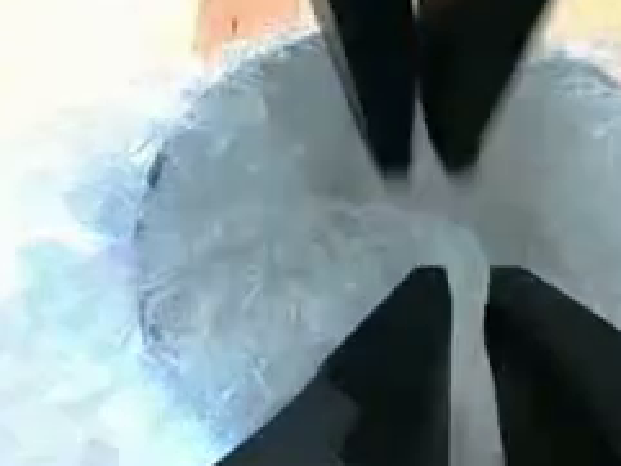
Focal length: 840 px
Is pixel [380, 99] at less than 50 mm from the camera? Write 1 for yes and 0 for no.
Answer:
0
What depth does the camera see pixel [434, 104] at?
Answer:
Approximately 12.3 cm
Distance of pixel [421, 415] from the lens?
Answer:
Approximately 6.8 cm
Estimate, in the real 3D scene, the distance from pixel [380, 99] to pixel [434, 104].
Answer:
Approximately 1.1 cm
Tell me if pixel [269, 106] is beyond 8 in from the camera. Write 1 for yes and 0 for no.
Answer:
0
